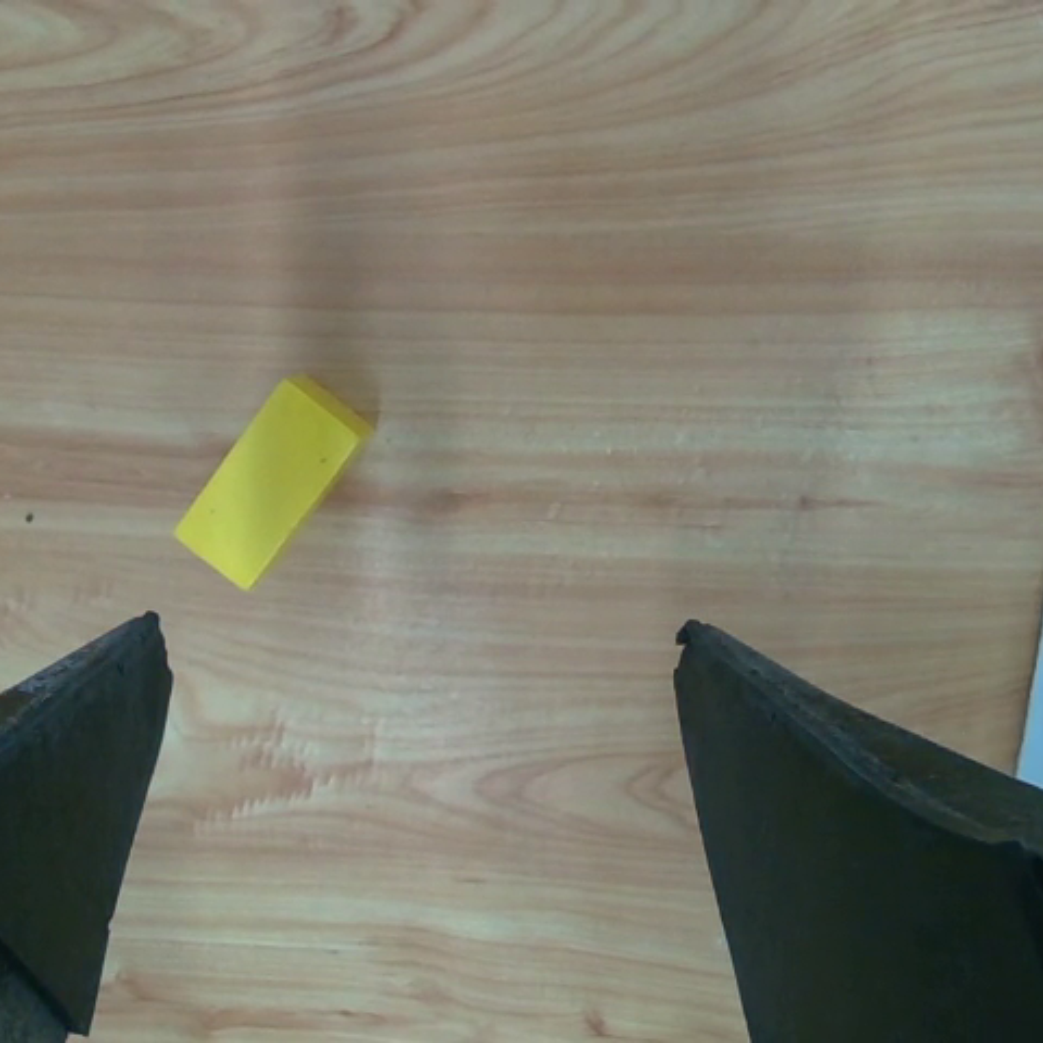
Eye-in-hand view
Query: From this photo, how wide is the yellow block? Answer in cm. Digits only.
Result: 2.4
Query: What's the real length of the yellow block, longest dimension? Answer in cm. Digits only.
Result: 5.2
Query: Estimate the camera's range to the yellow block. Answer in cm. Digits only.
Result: 22.8
